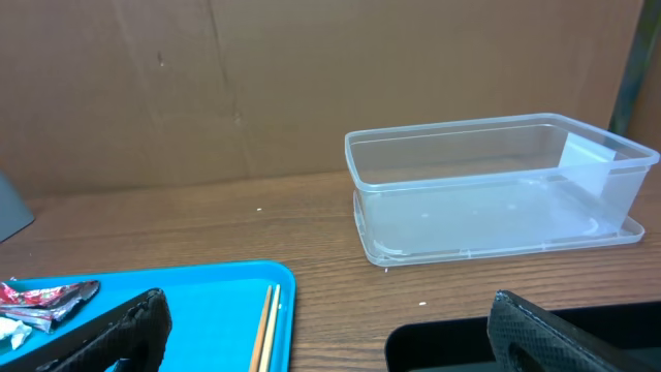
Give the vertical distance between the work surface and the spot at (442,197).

around 9 cm

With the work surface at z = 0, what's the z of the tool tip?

around 19 cm

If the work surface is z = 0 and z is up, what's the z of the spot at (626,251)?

around 0 cm

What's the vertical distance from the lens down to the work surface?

around 26 cm

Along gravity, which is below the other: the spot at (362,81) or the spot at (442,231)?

the spot at (442,231)

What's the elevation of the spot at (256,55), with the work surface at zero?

around 22 cm

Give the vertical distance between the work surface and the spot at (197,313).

around 0 cm

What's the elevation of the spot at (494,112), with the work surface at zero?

around 9 cm

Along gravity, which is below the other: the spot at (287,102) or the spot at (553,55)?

the spot at (287,102)

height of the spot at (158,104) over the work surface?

around 16 cm

